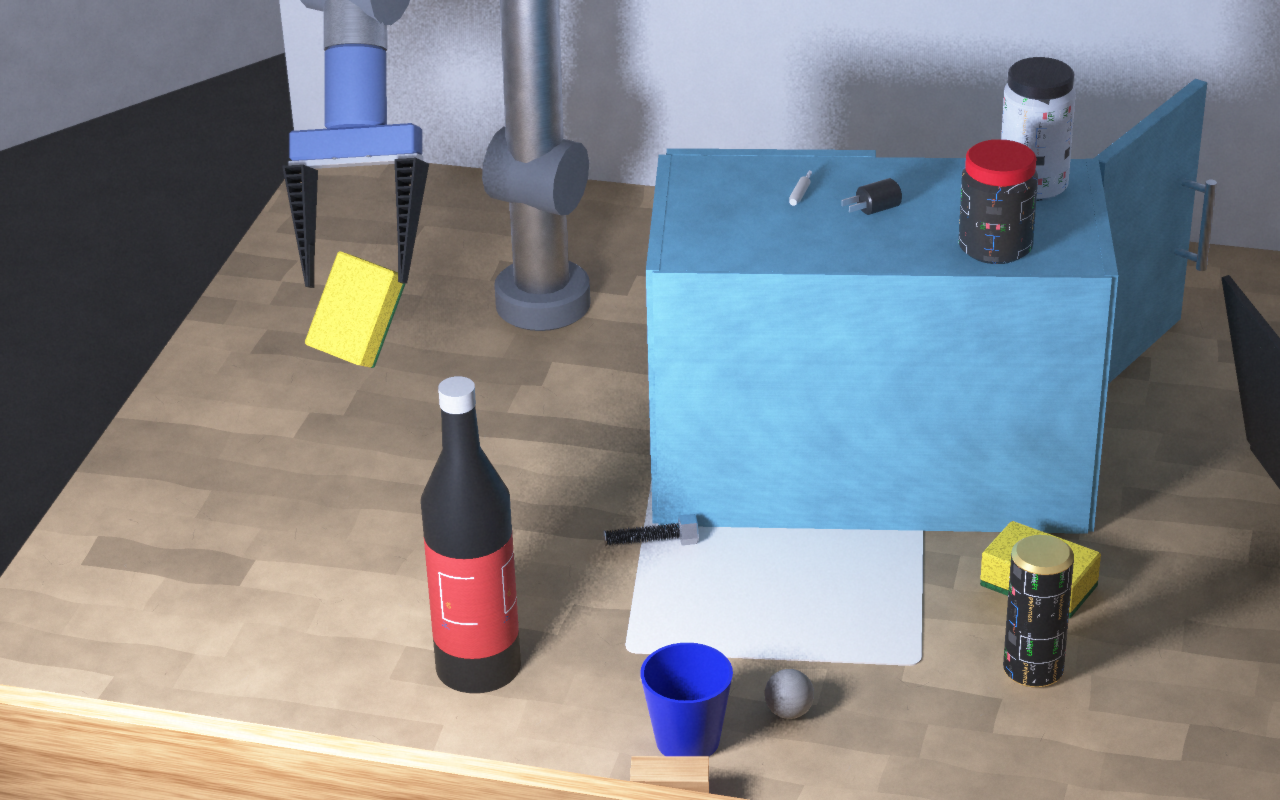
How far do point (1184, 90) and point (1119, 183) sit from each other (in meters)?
0.144

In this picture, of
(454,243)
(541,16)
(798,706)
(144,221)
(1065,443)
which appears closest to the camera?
(798,706)

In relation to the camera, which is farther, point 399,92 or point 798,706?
point 399,92

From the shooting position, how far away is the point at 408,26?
295.4cm

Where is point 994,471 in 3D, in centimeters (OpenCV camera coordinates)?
(32.9, 6.6, 240.1)

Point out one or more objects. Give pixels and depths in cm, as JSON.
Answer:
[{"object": "jar", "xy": [1042, 118], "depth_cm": 233.0}, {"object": "charger", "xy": [875, 197], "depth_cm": 235.8}]

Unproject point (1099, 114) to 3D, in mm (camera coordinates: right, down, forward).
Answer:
(498, -310, 2804)

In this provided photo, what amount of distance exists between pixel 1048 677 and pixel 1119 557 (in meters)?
0.204

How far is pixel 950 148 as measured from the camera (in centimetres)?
287.2

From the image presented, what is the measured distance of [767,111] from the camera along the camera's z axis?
9.522 feet

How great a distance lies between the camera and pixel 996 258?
7.503 ft

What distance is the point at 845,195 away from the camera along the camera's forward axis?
2.403m

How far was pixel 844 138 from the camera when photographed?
9.507ft

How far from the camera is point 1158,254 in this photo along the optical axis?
2.621 meters

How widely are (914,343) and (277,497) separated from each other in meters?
0.646

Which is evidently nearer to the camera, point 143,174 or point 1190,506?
point 1190,506

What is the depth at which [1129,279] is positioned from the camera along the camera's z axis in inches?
101.71

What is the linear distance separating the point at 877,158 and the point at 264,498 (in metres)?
0.677
